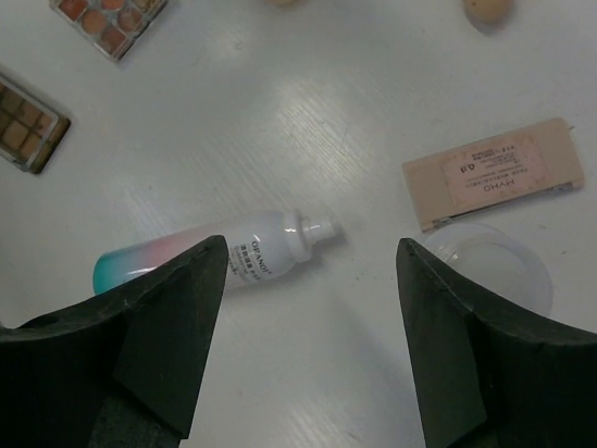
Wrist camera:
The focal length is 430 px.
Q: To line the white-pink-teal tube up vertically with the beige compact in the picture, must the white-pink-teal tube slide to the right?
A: yes
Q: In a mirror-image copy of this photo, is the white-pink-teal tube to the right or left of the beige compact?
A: right
